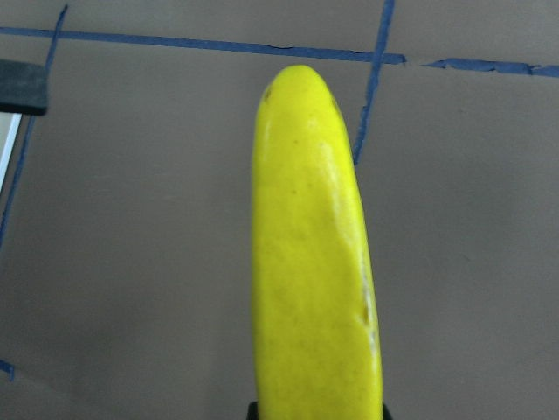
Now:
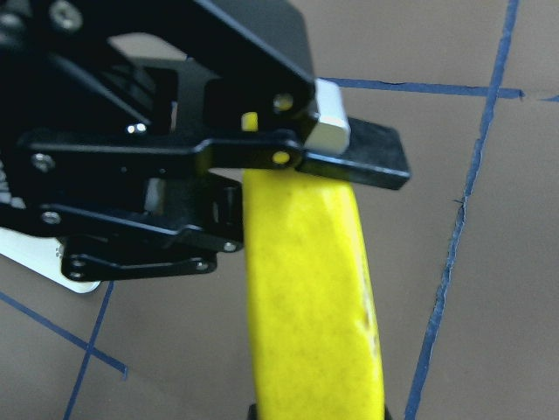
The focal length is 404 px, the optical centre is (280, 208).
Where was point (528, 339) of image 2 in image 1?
[411, 303]
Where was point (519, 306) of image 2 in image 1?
[402, 272]
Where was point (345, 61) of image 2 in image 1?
[232, 23]
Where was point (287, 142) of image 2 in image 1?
moved
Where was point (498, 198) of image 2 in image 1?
[383, 166]
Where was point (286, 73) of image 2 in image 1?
moved
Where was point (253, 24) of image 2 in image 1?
moved
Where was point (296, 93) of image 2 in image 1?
moved
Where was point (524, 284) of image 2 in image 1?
[406, 250]
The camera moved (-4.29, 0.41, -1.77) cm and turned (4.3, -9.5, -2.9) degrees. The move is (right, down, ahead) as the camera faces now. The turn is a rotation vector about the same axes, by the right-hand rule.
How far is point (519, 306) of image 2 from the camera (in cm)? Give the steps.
In image 1: (402, 272)
Lens distortion: small
Without the rotation = (402, 272) rotated by (-4.3, 9.5, 2.9) degrees = (478, 317)
Shift in x = 478 - 519 = -41 px
Pixels from centre = 478 - 280 = 198 px
Depth = (focal length * move right - pixels from centre * move ahead) / shift = (404 * (-4.29) - 198 * (-1.77)) / (-41) = (-1733.16 - (-350.46)) / (-41) = -1382.7 / (-41) = 33.7 cm
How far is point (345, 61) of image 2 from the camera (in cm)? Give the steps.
In image 1: (232, 23)
Lens distortion: small
Without the rotation = (232, 23) rotated by (-4.3, 9.5, 2.9) degrees = (308, 59)
Shift in x = 308 - 345 = -37 px
Pixels from centre = 308 - 280 = 28 px
Depth = (focal length * move right - pixels from centre * move ahead) / shift = (404 * (-4.29) - 28 * (-1.77)) / (-37) = (-1733.16 - (-49.56)) / (-37) = -1683.6 / (-37) = 45.5 cm
